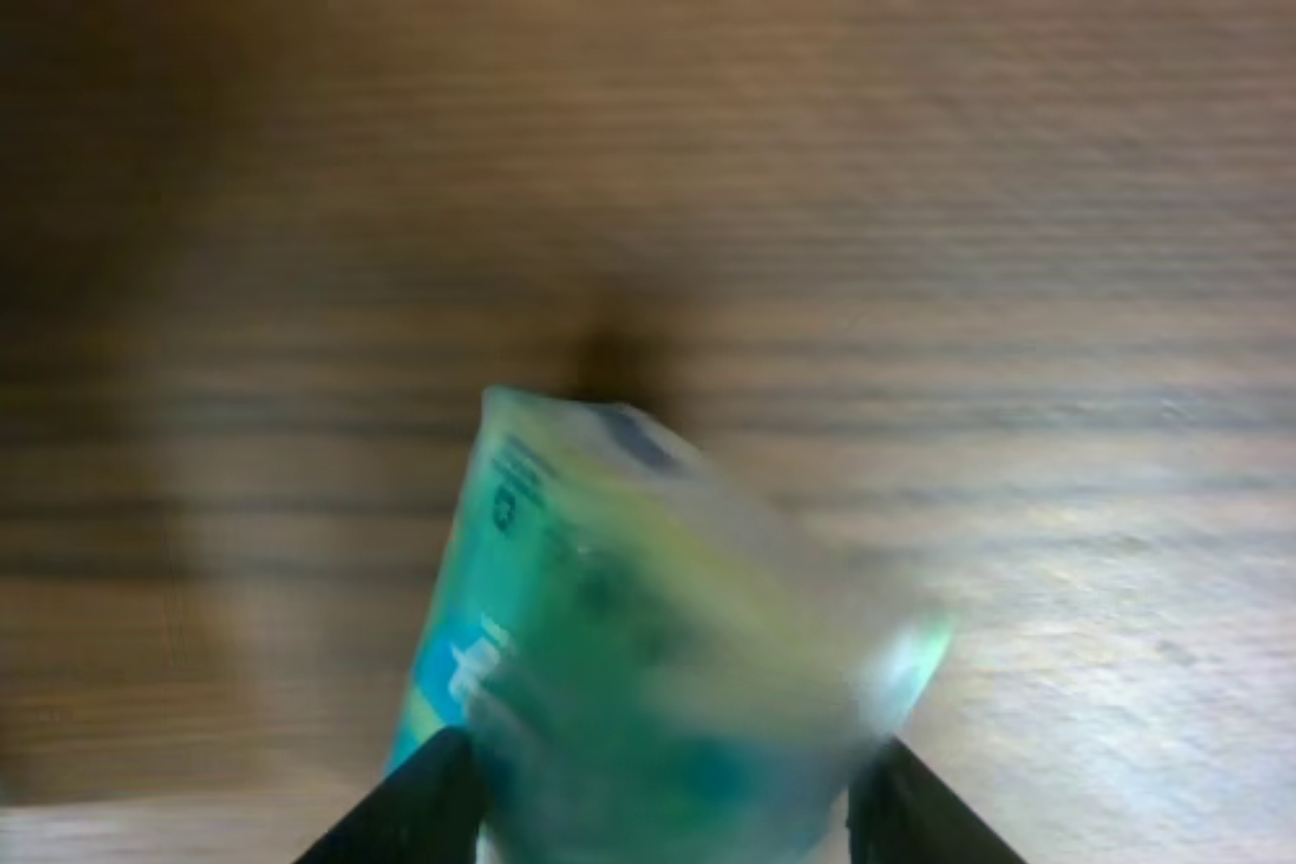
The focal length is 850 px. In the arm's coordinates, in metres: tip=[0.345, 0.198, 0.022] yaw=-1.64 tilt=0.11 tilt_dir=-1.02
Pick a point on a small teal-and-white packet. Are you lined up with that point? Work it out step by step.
Small teal-and-white packet: at (659, 683)
Where the gripper would land: (651, 775)
Gap right in the picture ≈ 0.000 m
Gap up in the picture ≈ 0.016 m
Picture right, in the arm's axes = (cos(yaw), sin(yaw)) = (cos(-1.64), sin(-1.64)) = (-0.069, -0.998)
Picture up, in the arm's axes = (-sin(yaw), cos(yaw)) = (0.998, -0.069)
Move = gap right * picture right + gap up * picture up = 0.000 * (-0.069, -0.998) + 0.016 * (0.998, -0.069) = (0.016, -0.001) m
New position = tip + move = (0.345, 0.198) + (0.016, -0.001) = (0.361, 0.197) m
Length of the move = sqrt(0.016^2 + (-0.001)^2) = 0.016 m
Lined up (within 0.02 m)? 0.016 < 0.02, so yes
